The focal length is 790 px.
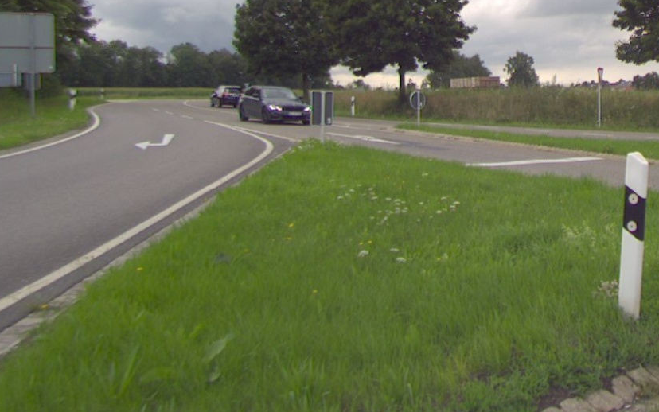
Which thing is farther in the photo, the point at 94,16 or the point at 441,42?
the point at 94,16

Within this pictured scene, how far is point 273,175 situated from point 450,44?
32738mm

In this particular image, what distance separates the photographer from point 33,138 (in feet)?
68.4

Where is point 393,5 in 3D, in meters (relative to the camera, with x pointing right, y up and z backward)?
(3.33, 10.12, -41.25)

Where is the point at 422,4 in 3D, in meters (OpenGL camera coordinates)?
(4.86, 10.28, -41.33)

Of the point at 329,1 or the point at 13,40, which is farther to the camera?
the point at 329,1

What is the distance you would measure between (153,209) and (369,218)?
10.9ft

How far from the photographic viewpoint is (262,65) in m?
62.3

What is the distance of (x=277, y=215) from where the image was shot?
7653mm

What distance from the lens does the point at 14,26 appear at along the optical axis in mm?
32832

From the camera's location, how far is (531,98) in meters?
40.2

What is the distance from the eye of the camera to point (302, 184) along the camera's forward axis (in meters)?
9.74

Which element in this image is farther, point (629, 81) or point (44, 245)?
point (629, 81)

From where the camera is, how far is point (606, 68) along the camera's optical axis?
33530 mm

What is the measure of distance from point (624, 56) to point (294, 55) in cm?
2716

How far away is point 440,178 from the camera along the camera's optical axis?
11.0 metres

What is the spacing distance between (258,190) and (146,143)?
10.4 meters

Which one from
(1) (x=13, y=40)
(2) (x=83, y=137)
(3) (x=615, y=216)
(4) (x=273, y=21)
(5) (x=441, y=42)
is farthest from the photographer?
(4) (x=273, y=21)

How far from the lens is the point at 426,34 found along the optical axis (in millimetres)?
42566

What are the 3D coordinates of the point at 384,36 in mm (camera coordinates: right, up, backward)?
(2825, 8613, -41580)

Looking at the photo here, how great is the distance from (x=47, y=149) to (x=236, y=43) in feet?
143

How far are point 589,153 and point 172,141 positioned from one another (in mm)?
10056

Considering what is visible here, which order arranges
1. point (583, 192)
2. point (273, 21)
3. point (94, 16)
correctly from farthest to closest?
point (94, 16) → point (273, 21) → point (583, 192)
